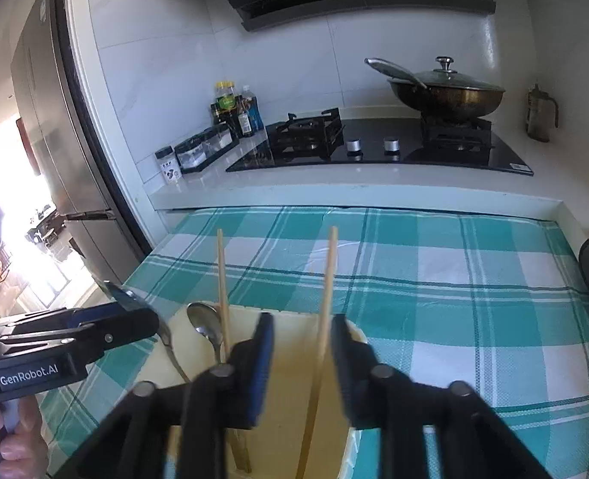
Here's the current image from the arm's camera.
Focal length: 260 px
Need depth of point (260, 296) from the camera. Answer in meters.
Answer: 0.379 m
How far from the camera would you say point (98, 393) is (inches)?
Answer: 10.6 in
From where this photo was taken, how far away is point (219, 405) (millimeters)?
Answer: 68 mm
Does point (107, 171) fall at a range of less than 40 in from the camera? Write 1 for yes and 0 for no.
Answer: 1
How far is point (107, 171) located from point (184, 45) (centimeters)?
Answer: 55.2 cm
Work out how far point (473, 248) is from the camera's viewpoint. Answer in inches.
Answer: 13.7 in
